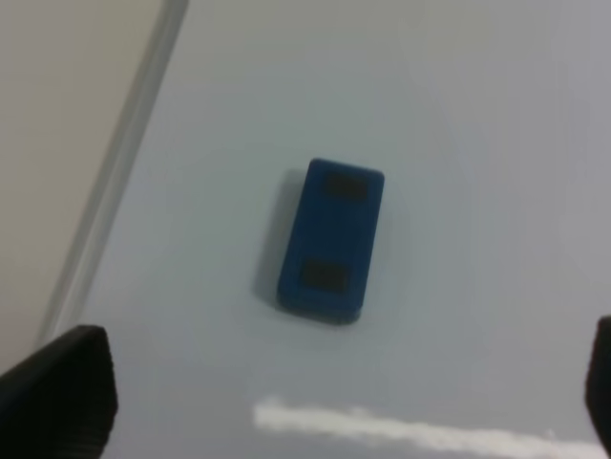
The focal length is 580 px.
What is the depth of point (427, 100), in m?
0.47
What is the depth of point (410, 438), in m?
0.35
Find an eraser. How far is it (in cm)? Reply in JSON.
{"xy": [331, 239], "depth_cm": 38.5}
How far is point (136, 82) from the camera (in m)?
0.47
